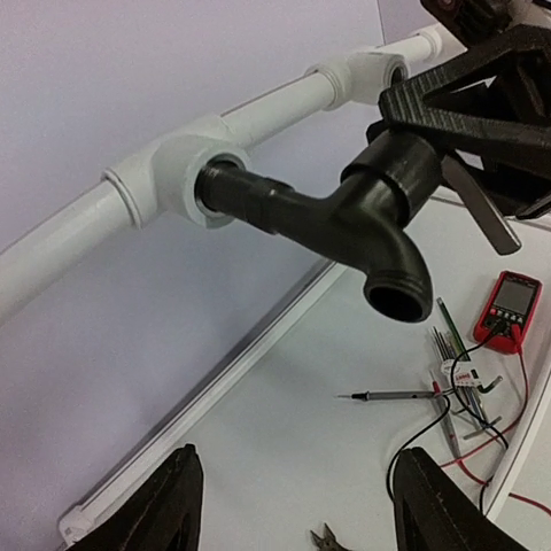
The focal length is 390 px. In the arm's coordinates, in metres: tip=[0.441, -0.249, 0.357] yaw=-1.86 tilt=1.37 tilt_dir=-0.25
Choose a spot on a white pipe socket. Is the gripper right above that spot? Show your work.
White pipe socket: pixel (180, 172)
Where the gripper would land: below the picture
Gap right in the picture: about -0.037 m
Gap up in the picture: about 0.097 m
Picture right, in the arm's axes = (cos(yaw), sin(yaw)) = (cos(-1.86), sin(-1.86)) = (-0.285, -0.958)
Picture up, in the arm's axes = (-sin(yaw), cos(yaw)) = (0.958, -0.285)
Move = gap right * picture right + gap up * picture up = -0.037 * (-0.285, -0.958) + 0.097 * (0.958, -0.285) = (0.103, 0.008) m
Goal = tip + move = (0.441, -0.249) + (0.103, 0.008) = (0.544, -0.241) m
Length of the move = sqrt(0.103^2 + 0.008^2) = 0.103 m
Lined up (within 0.02 m)? 0.103 >= 0.02, so no
